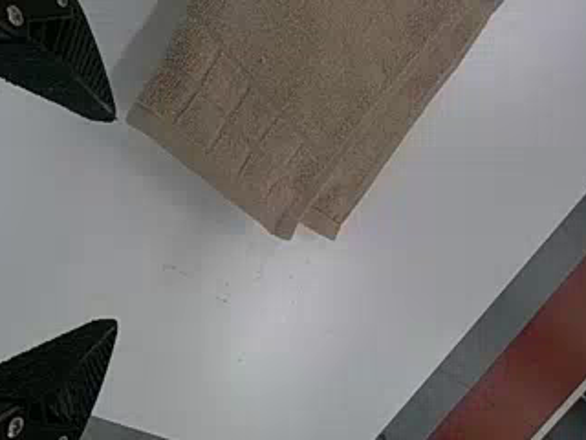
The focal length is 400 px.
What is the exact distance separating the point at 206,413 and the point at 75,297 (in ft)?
0.52

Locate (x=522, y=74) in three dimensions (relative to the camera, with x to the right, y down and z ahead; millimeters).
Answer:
(195, -124, 346)

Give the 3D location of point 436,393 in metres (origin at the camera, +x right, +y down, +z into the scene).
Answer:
(0.664, 0.803, 1.874)

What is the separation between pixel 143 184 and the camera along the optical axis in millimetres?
259

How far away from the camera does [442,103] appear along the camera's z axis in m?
0.33

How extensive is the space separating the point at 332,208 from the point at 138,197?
14.5 cm

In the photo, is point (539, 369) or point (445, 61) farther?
point (539, 369)

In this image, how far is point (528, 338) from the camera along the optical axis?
6.555ft

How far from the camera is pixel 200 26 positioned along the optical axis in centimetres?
23.4

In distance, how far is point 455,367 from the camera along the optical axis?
1.85 m

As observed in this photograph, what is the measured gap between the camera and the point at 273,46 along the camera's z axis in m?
0.26

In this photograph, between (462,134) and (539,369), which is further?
(539,369)

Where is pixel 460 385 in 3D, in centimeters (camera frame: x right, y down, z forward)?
(79.4, 79.0, 192.7)

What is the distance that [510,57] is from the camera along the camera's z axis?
334mm

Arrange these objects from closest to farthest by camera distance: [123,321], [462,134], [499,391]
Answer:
1. [123,321]
2. [462,134]
3. [499,391]

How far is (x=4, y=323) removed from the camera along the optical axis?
0.26 m

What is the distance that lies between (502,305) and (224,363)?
5.904 ft

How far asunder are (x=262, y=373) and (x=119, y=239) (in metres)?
0.18

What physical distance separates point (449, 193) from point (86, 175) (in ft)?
0.97

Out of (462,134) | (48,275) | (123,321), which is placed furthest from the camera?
(462,134)

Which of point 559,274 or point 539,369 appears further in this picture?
point 539,369

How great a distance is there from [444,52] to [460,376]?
1930mm

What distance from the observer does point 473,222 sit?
0.39 metres
